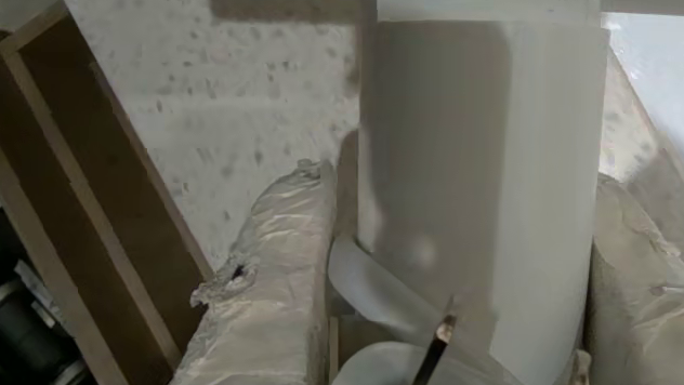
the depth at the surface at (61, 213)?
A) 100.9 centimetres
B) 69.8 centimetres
B

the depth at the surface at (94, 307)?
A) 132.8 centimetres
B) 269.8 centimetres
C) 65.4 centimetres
C

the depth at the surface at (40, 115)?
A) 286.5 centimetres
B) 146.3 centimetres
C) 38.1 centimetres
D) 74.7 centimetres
D

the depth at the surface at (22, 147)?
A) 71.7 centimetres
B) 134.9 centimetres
A

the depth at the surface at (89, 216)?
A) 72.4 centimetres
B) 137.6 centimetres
A

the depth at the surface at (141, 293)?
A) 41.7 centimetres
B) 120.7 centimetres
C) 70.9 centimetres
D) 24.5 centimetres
C

